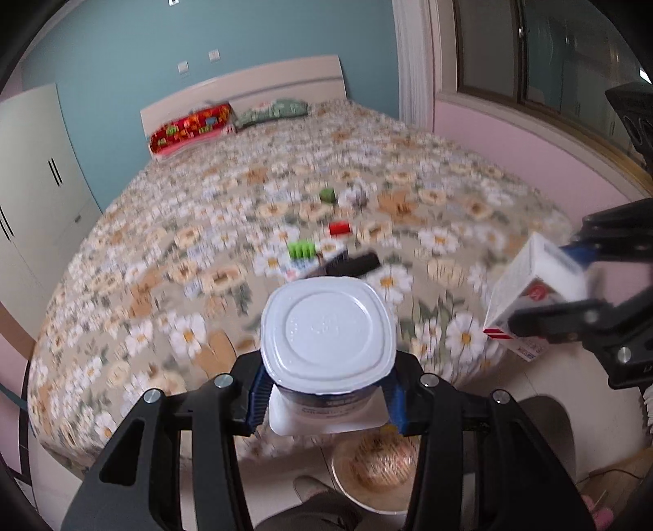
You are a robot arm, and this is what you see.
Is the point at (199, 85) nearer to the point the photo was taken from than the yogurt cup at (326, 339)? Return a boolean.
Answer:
False
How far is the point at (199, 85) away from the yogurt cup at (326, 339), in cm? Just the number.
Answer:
230.2
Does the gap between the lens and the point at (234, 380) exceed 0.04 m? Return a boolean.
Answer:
True
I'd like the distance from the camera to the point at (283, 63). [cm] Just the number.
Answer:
150.6
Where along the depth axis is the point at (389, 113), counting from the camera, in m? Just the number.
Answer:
2.019
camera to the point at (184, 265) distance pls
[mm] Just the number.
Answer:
490
